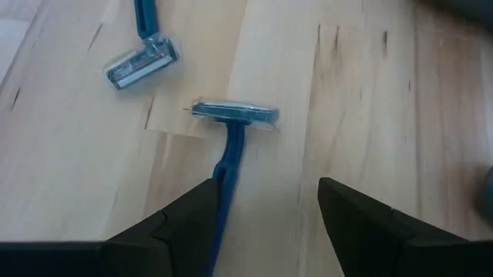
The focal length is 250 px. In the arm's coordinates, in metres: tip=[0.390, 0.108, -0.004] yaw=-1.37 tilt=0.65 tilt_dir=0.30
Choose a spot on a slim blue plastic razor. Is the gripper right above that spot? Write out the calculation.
Slim blue plastic razor: pixel (228, 146)
Spot straight below the gripper: (271, 186)
Offset right in the image ≈ -0.021 m
Offset up in the image ≈ 0.019 m
Image right, in the arm's axes = (cos(yaw), sin(yaw)) = (cos(-1.37), sin(-1.37)) = (0.199, -0.980)
Image up, in the arm's axes = (-sin(yaw), cos(yaw)) = (0.980, 0.199)
Move = offset right * image right + offset up * image up = -0.021 * (0.199, -0.980) + 0.019 * (0.980, 0.199) = (0.014, 0.024) m
Goal = tip + move = (0.390, 0.108) + (0.014, 0.024) = (0.404, 0.132) m
Distance to move = sqrt(0.014^2 + 0.024^2) = 0.028 m
Lined up (within 0.02 m)? 0.028 >= 0.02, so no
